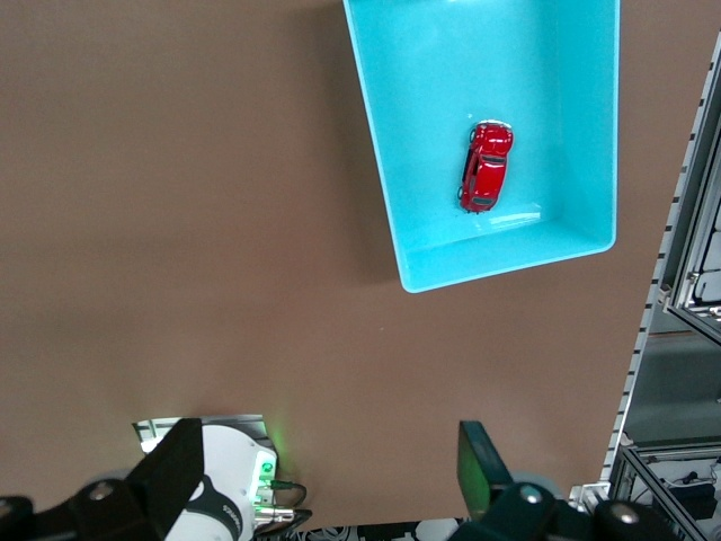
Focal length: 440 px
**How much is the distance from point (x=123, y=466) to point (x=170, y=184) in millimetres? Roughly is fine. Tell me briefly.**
Estimated: 481 mm.

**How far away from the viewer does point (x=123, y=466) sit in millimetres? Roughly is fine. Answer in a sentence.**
Its depth is about 701 mm.

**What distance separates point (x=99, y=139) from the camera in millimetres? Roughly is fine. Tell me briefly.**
503 mm from the camera.

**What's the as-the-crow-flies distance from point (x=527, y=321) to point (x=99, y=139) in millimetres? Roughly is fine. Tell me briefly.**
roughly 604 mm

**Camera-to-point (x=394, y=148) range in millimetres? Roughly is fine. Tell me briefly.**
Somewhere near 524 mm.

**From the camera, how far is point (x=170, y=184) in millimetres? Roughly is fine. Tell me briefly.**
528 mm.

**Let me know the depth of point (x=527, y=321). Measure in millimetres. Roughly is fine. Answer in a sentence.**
It's about 631 mm away.

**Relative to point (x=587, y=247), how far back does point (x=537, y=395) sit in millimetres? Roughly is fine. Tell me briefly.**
197 mm behind.

